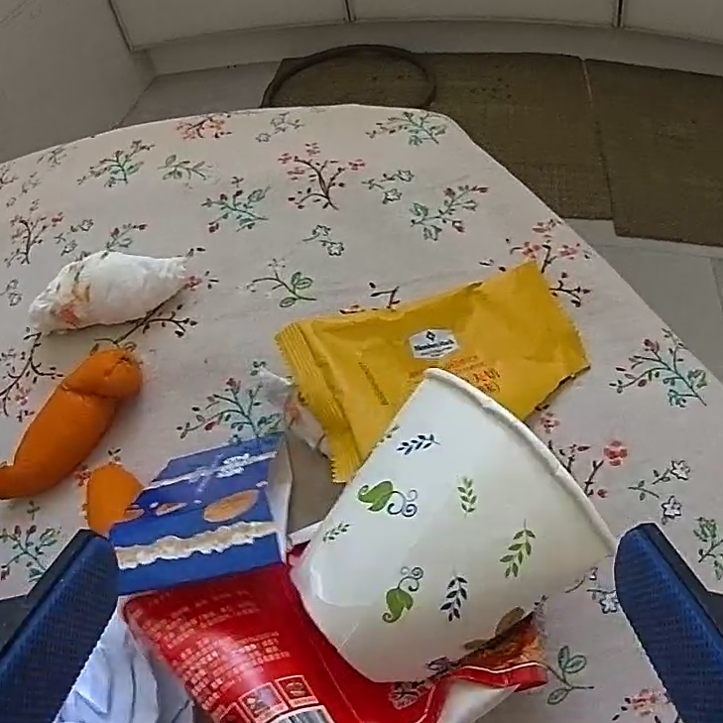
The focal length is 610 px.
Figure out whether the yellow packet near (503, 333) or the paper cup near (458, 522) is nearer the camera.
the paper cup

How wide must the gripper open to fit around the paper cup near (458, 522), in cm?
8 centimetres

